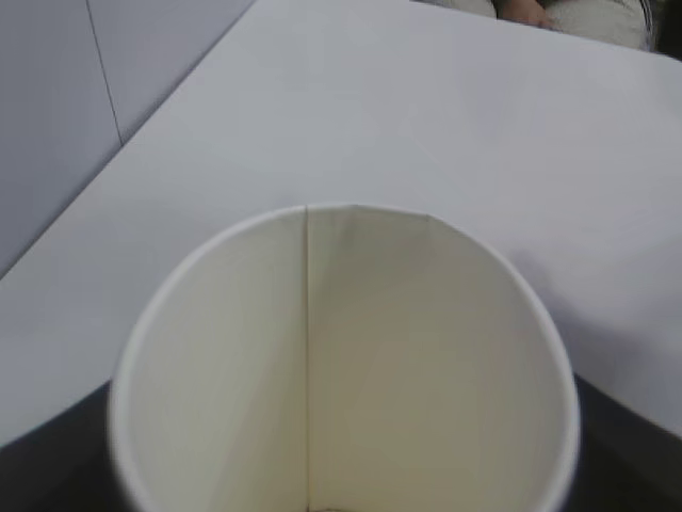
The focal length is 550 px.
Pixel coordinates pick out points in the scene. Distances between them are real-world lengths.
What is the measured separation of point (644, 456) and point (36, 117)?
40.3cm

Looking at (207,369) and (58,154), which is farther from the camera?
(58,154)

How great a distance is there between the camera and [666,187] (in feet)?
1.653

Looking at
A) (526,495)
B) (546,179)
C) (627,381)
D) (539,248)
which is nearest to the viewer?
(526,495)

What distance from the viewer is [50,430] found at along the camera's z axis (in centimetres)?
8.1

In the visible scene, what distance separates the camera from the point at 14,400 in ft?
1.100

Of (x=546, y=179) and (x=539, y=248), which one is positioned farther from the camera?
(x=546, y=179)

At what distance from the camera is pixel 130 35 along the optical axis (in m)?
0.439

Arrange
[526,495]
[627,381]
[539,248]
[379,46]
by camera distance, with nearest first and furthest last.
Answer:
[526,495], [627,381], [539,248], [379,46]

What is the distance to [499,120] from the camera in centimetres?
54.6

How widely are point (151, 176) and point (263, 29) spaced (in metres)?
0.251

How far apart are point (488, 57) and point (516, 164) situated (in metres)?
0.176

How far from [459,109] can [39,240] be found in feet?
1.285

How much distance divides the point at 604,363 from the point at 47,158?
0.416 meters

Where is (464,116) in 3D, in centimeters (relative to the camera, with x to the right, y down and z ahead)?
(11.6, -12.3, 54.5)

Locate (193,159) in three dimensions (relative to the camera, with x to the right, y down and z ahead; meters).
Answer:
(-0.133, -0.071, 0.476)

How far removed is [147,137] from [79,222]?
0.104 meters

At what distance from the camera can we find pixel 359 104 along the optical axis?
542 millimetres

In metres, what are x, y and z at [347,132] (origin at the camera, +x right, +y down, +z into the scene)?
(0.001, -0.101, 0.514)

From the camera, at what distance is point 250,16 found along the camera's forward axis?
633 millimetres

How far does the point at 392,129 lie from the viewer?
52.2 centimetres

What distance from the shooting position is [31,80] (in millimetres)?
356

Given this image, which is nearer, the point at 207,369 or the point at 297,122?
the point at 207,369
